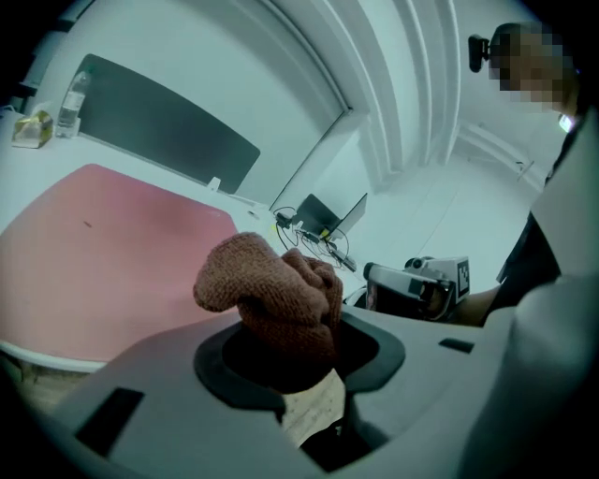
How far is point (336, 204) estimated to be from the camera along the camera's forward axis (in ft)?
4.064

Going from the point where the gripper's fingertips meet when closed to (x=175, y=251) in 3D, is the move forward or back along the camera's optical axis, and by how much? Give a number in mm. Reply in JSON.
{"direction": "forward", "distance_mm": 79}

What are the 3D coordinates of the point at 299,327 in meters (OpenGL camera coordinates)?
(0.000, -0.043, -0.062)

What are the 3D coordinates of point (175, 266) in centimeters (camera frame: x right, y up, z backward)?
(-18.5, -4.1, -17.0)

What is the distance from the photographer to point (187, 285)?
162mm

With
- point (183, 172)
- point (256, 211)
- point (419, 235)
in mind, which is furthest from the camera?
point (419, 235)

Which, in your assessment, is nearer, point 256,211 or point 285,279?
point 285,279

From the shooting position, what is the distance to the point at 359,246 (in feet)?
5.417

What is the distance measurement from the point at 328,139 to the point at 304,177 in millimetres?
353

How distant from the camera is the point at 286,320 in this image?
0.062 meters

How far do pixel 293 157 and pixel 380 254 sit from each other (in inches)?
54.47

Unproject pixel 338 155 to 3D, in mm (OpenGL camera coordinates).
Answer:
(270, 575, -876)

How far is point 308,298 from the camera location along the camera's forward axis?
0.063 m

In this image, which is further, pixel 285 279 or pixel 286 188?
pixel 286 188

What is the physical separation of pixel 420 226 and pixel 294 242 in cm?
156.5

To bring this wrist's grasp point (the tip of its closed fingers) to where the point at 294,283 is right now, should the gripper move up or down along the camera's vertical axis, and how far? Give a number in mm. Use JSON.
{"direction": "up", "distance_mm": 33}

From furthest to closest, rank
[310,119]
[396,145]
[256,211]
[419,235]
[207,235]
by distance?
[419,235] → [396,145] → [310,119] → [256,211] → [207,235]

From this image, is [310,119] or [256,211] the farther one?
[310,119]

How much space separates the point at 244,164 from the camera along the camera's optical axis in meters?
0.534

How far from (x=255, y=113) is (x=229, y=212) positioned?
23.99 inches

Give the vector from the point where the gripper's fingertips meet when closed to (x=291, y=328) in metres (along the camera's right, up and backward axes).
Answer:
(-0.012, 0.009, 0.048)

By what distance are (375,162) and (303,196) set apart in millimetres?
958

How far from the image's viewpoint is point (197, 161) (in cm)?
41.6

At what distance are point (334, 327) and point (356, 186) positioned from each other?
4.762 feet

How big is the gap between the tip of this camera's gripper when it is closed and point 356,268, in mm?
1038

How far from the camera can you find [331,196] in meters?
1.130

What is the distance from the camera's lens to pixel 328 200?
112.1cm
